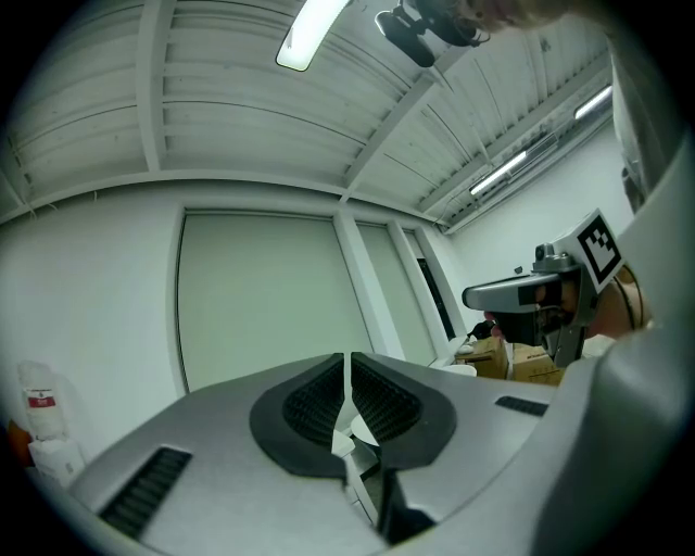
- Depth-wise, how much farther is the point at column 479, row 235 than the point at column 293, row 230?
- 1.56 metres
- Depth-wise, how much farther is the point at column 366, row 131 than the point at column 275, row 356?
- 0.20 metres
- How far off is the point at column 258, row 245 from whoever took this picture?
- 1.30 metres
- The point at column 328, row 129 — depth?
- 1.14 metres
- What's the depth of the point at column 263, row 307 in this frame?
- 1.14 metres
